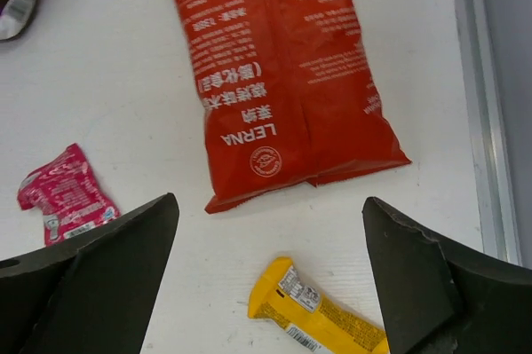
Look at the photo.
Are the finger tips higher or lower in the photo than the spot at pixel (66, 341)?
In the photo, the finger tips appear higher than the spot at pixel (66, 341).

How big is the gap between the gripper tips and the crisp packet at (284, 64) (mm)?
149 millimeters away.

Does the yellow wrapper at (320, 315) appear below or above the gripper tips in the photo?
The yellow wrapper at (320, 315) appears below the gripper tips in the photo.

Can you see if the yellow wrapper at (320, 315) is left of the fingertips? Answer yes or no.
no

